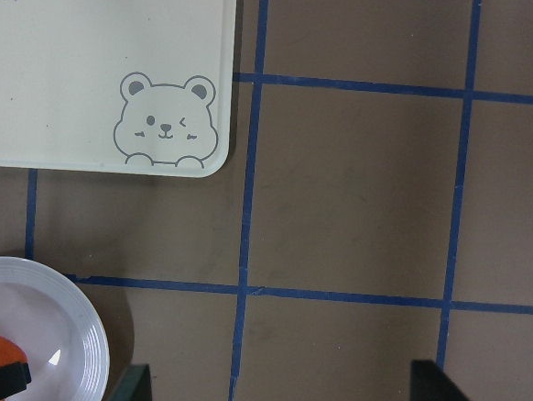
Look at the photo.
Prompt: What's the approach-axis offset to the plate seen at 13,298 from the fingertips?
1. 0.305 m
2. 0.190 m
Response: 1

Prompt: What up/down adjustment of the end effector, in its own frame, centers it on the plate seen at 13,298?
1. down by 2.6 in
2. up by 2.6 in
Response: 1

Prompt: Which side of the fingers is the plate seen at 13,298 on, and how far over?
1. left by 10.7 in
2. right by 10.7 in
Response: 1

